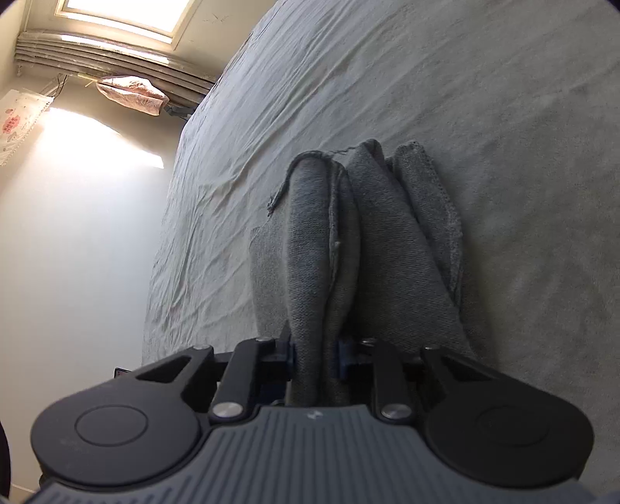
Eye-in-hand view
* **closer to viewer the point at [71, 324] vs the garment located at [360, 233]:** the garment located at [360, 233]
* **closer to camera (the point at [480, 50] vs the point at [513, 267]):** the point at [513, 267]
* **the point at [116, 356] depth estimate:** 51.8 inches
* **closer to viewer the point at [323, 37] vs the point at [378, 294]:** the point at [378, 294]
* **distance camera to the point at [301, 296]:** 4.9 inches
